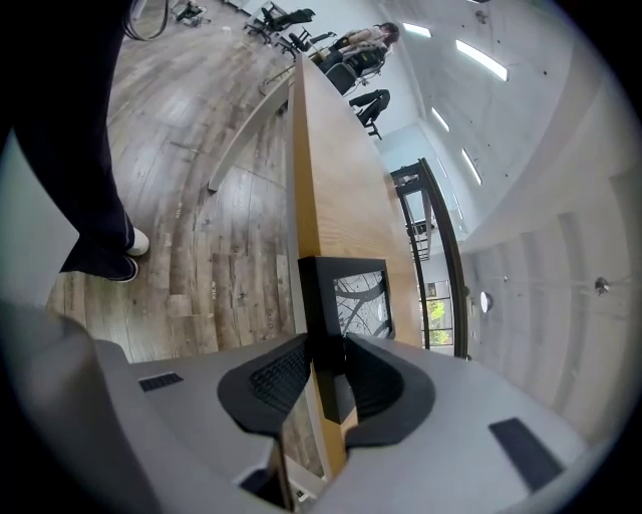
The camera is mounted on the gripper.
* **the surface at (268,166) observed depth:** 102.3 cm
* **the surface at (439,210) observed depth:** 78.1 cm
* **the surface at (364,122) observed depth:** 187.5 cm
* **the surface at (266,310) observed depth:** 82.2 cm
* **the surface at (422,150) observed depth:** 424.8 cm
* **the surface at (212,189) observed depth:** 65.5 cm
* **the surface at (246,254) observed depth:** 78.3 cm
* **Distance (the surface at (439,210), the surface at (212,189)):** 130.9 cm
